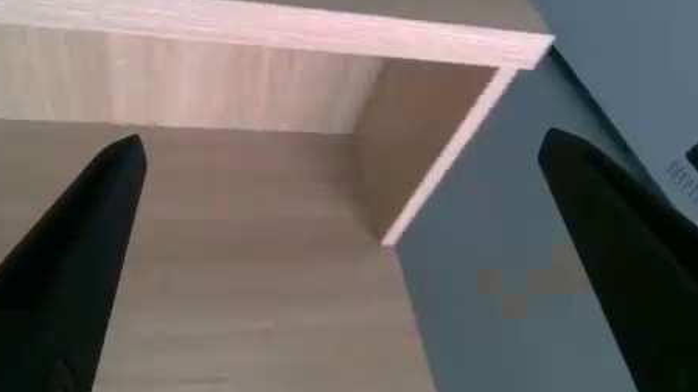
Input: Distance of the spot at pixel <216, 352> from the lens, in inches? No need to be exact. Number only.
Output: 15
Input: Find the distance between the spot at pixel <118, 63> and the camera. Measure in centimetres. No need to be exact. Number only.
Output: 40
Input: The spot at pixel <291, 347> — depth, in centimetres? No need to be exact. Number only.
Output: 42
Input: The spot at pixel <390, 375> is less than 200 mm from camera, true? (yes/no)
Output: No.
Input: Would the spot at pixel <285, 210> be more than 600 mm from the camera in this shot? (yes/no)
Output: No.
